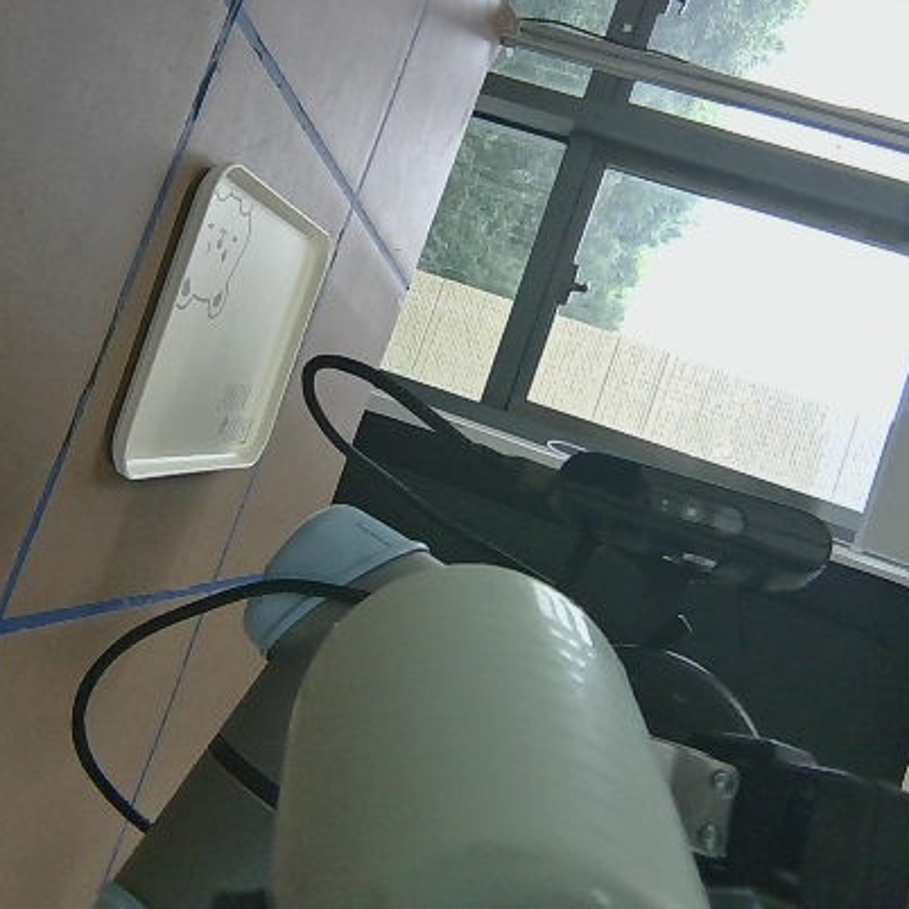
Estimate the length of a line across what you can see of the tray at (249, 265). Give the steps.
Actual size: about 22.5 cm
Edges: (178, 473), (274, 192)
Apparent size = sqrt((274 - 178)^2 + (473 - 192)^2) = 297 px
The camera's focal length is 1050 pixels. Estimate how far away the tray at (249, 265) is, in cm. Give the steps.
Distance from the camera = focal length * actual size / apparent size = 1050 * 22.5 / 297 = 79.5 cm
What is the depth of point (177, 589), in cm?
90.6
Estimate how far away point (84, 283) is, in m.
0.576
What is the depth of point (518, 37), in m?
1.436
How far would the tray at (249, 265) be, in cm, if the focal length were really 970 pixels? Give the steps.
Distance from the camera = focal length * actual size / apparent size = 970 * 22.5 / 297 = 73.5 cm
